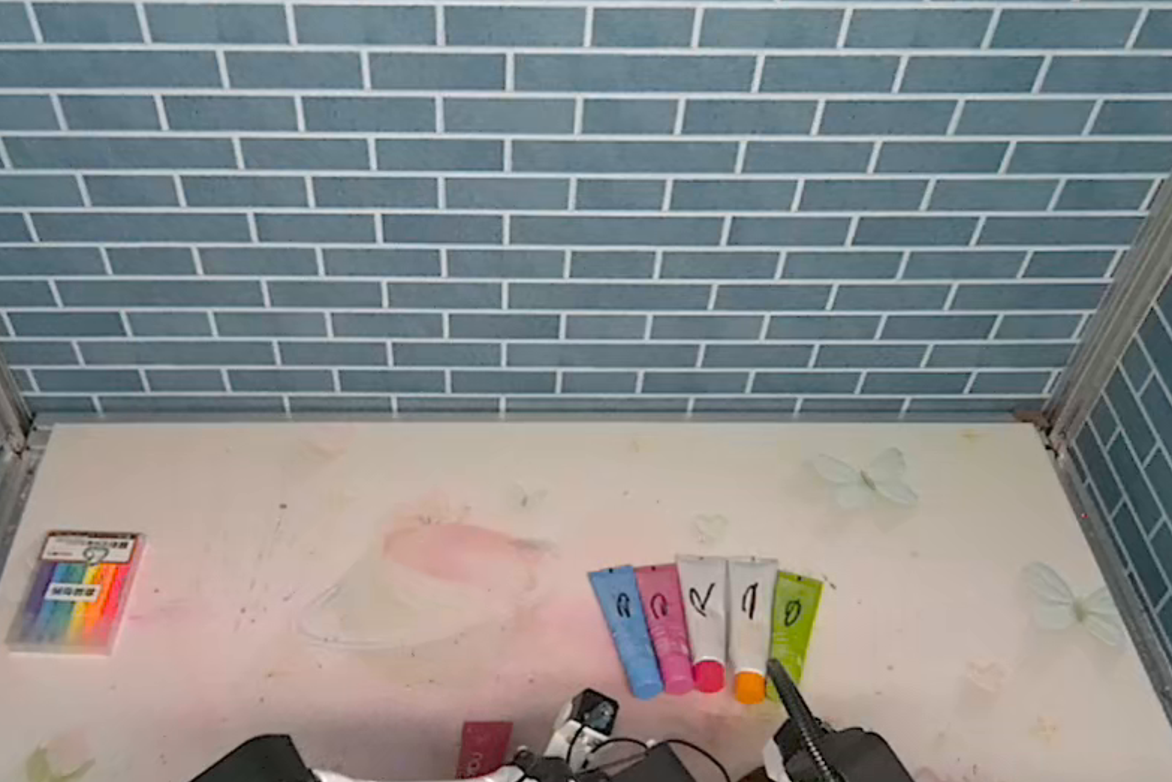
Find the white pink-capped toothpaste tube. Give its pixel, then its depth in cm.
(702, 579), 108.3 cm
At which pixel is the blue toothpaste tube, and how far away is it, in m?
(618, 590), 1.072 m
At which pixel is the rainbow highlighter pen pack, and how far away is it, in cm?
(75, 598), 106.6 cm
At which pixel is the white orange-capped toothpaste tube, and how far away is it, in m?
(752, 582), 1.074 m
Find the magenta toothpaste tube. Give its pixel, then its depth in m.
(660, 583), 1.087 m
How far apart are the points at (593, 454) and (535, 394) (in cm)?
10.4
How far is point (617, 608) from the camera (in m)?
1.054
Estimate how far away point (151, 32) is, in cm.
92.9
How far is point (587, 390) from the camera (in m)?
1.247
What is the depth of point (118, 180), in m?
1.036
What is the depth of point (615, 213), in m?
1.067
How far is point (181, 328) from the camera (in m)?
1.175
